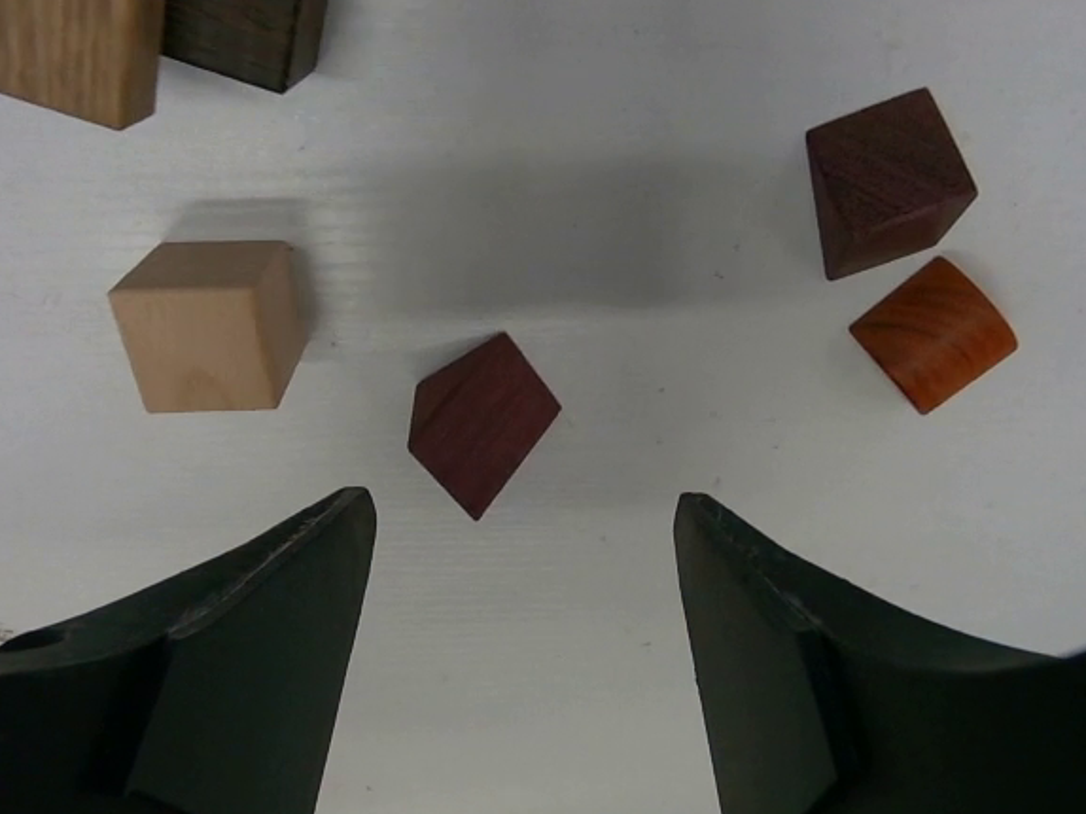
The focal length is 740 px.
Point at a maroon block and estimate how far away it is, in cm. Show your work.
Location: (483, 423)
Opposite edges: (437, 371), (521, 460)
Apparent span = √((521 - 437)² + (460 - 371)²) = 122 px
Real span ≈ 3.2 cm
Distance from the camera = focal length · real span / apparent span = 740 · 3.2 / 122 = 19.4 cm
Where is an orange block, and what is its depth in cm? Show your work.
Location: (931, 332)
Opposite edges: (887, 374), (986, 295)
Apparent span = √((986 - 887)² + (374 - 295)²) = 127 px
Real span ≈ 3.0 cm
Distance from the camera = focal length · real span / apparent span = 740 · 3.0 / 127 = 17.5 cm
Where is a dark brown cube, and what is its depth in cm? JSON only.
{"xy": [888, 178], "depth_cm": 16.7}
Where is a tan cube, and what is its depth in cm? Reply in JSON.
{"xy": [209, 328], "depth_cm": 15.5}
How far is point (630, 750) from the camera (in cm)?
29.8
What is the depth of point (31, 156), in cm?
16.1
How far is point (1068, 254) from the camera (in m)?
0.20
